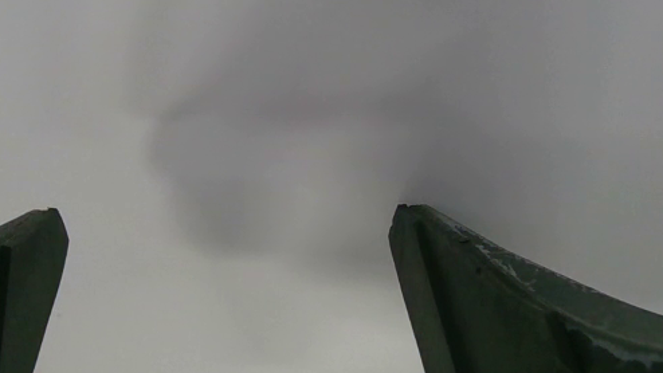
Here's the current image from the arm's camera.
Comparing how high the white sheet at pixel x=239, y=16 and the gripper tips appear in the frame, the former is higher.
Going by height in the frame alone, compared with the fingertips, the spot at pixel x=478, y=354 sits lower.
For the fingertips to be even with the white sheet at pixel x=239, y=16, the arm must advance 46 millimeters.
